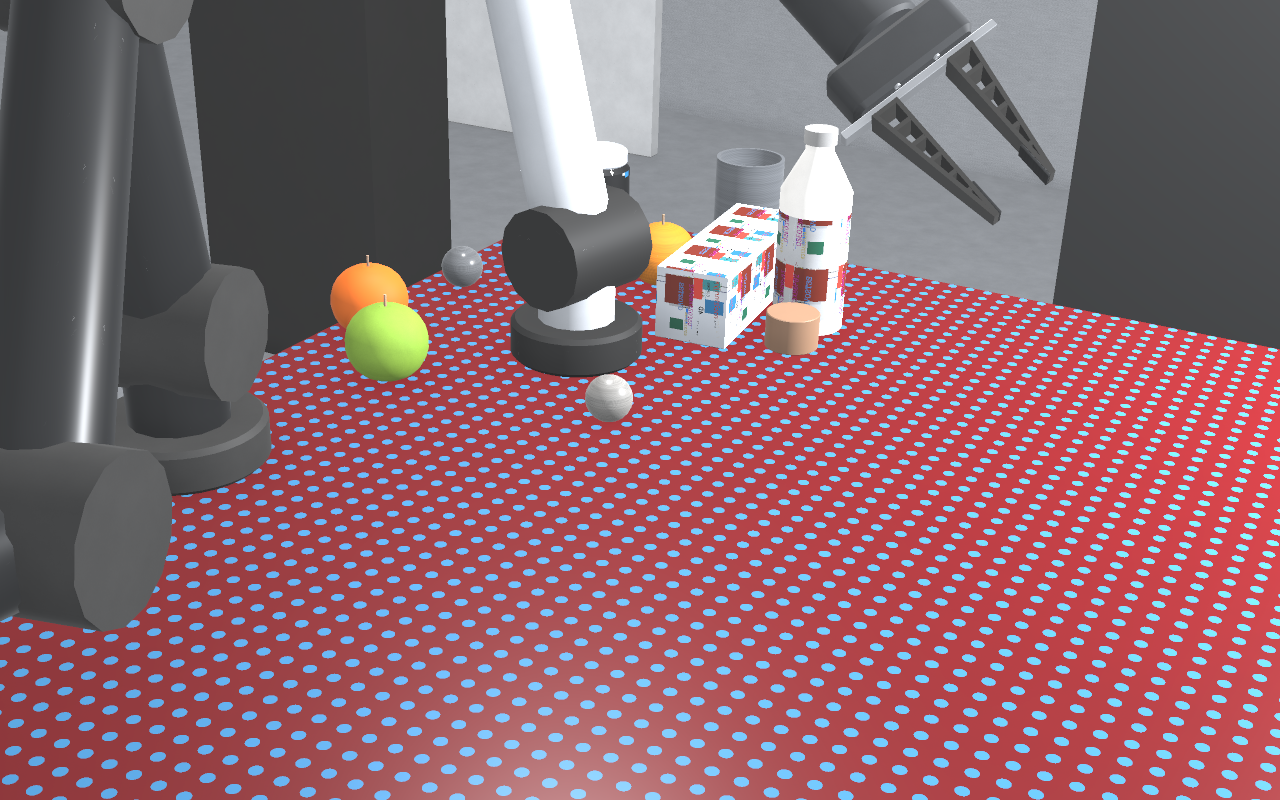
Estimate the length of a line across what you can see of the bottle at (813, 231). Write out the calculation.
Real size: about 16.2 cm
Edges: (808, 304), (821, 124)
Size in the image = sqrt((821 - 808)^2 + (304 - 124)^2) = 180 px
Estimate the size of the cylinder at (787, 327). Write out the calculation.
Real size: about 4.7 cm
Edges: (765, 326), (818, 330)
Size in the image = sqrt((818 - 765)^2 + (330 - 326)^2) = 53 px
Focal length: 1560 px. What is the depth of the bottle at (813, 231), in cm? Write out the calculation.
Distance from the camera = focal length * real size / size in the image = 1560 * 16.2 / 180 = 140.4 cm
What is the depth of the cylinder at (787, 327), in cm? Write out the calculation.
Distance from the camera = focal length * real size / size in the image = 1560 * 4.7 / 53 = 138.3 cm
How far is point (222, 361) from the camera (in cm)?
110.7
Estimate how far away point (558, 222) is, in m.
1.282
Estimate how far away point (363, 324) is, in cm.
128.4
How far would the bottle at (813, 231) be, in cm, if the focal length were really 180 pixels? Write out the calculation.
Distance from the camera = focal length * real size / size in the image = 180 * 16.2 / 180 = 16.2 cm
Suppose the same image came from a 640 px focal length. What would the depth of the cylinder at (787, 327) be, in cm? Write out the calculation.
Distance from the camera = focal length * real size / size in the image = 640 * 4.7 / 53 = 56.8 cm
